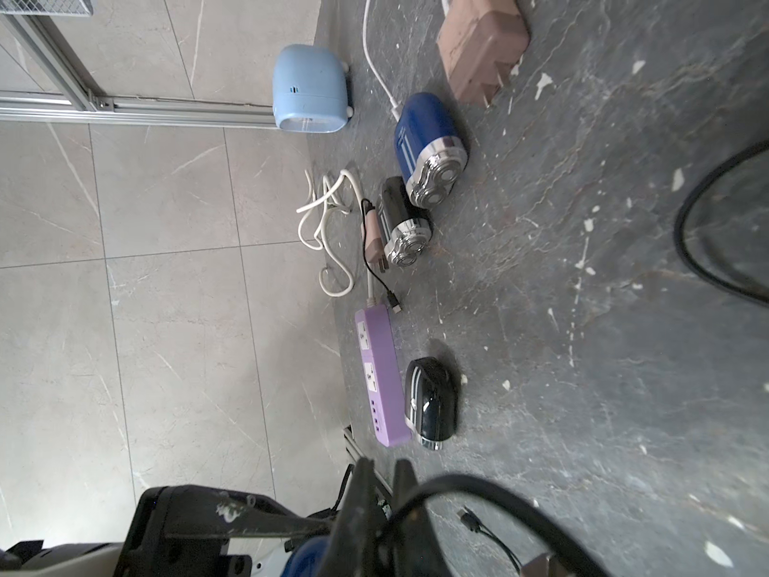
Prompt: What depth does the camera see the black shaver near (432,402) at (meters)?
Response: approximately 0.276 m

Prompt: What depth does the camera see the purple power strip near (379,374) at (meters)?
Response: approximately 0.394 m

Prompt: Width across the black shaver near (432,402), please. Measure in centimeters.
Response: approximately 5.0 cm

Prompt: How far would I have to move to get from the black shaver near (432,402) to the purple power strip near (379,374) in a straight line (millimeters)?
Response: approximately 129 mm

